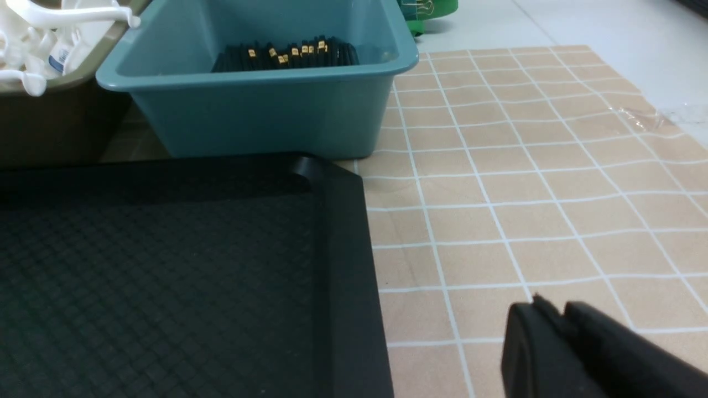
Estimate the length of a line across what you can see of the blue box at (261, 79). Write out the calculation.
Real size ≈ 20.0 cm
Endpoints: (98, 79), (392, 79)
Apparent size = 392 - 98 = 294 px
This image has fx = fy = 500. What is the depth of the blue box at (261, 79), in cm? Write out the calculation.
Depth = focal length · real size / apparent size = 500 · 20.0 / 294 = 34.0 cm
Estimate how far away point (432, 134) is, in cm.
45.2
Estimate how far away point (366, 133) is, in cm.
40.2
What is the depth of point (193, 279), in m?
0.308
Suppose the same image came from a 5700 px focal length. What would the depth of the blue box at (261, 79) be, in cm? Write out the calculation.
Depth = focal length · real size / apparent size = 5700 · 20.0 / 294 = 387.8 cm
